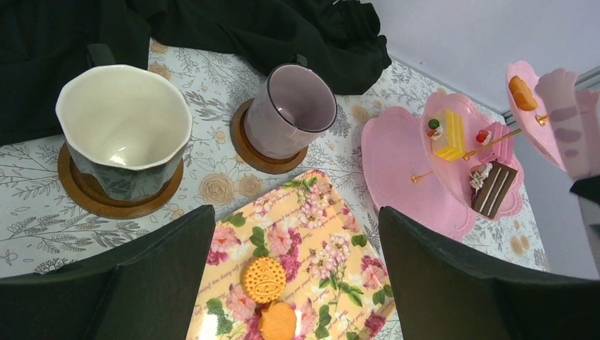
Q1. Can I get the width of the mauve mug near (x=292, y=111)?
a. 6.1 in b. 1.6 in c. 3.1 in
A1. c

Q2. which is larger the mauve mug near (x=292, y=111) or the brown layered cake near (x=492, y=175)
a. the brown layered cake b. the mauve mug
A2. b

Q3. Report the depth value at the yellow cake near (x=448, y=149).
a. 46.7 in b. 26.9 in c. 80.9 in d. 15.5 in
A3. d

